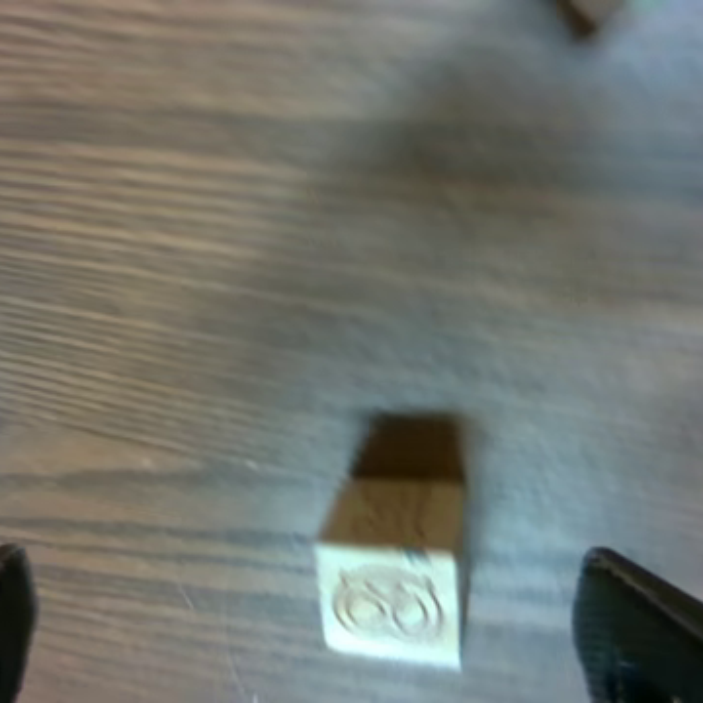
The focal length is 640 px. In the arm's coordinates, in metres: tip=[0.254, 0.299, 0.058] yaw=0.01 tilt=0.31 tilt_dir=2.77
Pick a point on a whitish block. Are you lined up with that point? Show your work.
Whitish block: pixel (391, 539)
Going straight down, the gripper lands at: (378, 412)
Offset right in the picture ≈ 0.009 m
Offset up in the picture ≈ -0.017 m
Picture right, in the arm's axes = (cos(yaw), sin(yaw)) = (cos(0.01), sin(0.01)) = (1.000, 0.010)
Picture up, in the arm's axes = (-sin(yaw), cos(yaw)) = (-0.010, 1.000)
Move = offset right × picture right + offset up × picture up = 0.009 × (1.000, 0.010) + (-0.017) × (-0.010, 1.000) = (0.009, -0.017) m
Goal = tip + move = (0.254, 0.299) + (0.009, -0.017) = (0.263, 0.282) m
Distance to move = √(0.009² + (-0.017)²) = 0.019 m
Lined up (within 0.02 m)? 0.019 < 0.02, so yes
